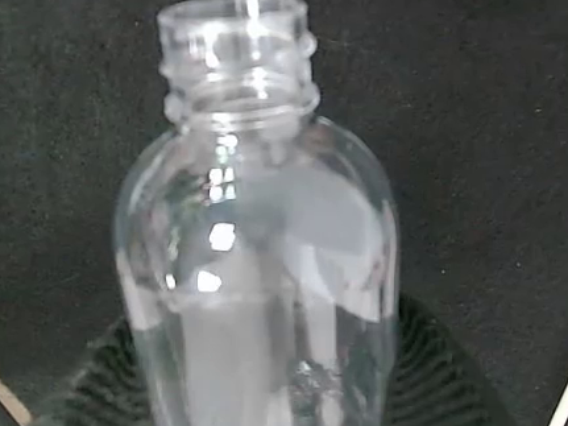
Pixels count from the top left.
Operator: Taking depth into account, what's the distance between the point at (471,409) and the point at (542,343), in inches?
Robot: 5.3 inches
Operator: Looking at this photo, what's the depth of the point at (442,96), in inches?
Robot: 6.8 inches
Operator: the depth at the point at (542,343), in inches?
Robot: 8.3 inches
Operator: The point at (422,41) — depth, in inches?
Robot: 6.6 inches
Operator: How far is the point at (42,355) from me, looking through this camera, in inches?
Robot: 8.1 inches
Operator: Would you say the point at (63,183) sits under 3 inches away from the camera? (yes/no)
Robot: no
Operator: Estimate how far from the lens the point at (558,56) is. I need it in inches.
Robot: 6.7 inches
Operator: Estimate the distance that separates the point at (63,183) and the point at (558,56). I need it in inches.
Robot: 5.8 inches
